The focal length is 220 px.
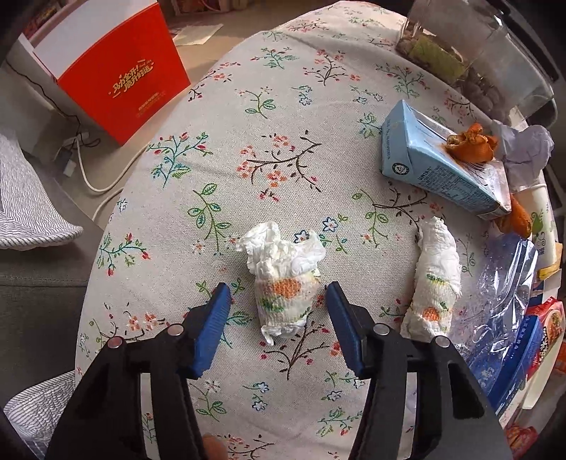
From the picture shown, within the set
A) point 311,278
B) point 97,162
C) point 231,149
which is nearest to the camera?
point 311,278

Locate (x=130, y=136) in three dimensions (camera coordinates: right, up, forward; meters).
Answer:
(-0.376, 0.249, 0.419)

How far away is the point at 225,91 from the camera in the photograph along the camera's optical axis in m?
0.141

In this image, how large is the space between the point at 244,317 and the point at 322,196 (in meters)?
0.083

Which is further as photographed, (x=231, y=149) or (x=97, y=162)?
(x=97, y=162)

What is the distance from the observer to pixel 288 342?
0.114m

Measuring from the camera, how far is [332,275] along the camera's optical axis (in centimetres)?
12.0

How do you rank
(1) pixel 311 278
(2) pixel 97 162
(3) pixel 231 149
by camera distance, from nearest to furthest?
1. (1) pixel 311 278
2. (3) pixel 231 149
3. (2) pixel 97 162

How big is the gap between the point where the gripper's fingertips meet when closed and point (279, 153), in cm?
8.6

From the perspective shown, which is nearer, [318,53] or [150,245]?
[150,245]

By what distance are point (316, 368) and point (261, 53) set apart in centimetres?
25.3

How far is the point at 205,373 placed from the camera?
109 mm

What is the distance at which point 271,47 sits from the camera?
0.501ft

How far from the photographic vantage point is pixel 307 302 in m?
0.105

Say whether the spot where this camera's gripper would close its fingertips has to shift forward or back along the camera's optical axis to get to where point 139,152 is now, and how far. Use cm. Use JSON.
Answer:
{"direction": "forward", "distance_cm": 27.9}

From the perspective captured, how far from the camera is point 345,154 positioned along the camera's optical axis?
132 mm

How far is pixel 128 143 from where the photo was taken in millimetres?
421

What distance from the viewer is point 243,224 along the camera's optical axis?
4.88 inches

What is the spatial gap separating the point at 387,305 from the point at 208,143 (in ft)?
0.506

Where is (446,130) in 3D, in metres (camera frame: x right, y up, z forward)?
(0.119, 0.073, 0.107)

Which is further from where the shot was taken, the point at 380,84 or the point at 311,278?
the point at 380,84

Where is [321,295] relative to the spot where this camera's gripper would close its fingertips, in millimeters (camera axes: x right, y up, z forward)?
(24, 0, -11)

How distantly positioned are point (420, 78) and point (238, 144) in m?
0.194

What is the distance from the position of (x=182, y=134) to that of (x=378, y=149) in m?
0.139

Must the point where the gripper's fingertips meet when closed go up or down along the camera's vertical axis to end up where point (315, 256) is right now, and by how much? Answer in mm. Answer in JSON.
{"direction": "up", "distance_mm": 24}

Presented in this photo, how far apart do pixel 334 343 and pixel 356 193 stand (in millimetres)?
91

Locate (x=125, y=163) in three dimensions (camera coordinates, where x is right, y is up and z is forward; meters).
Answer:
(-0.369, 0.170, 0.411)
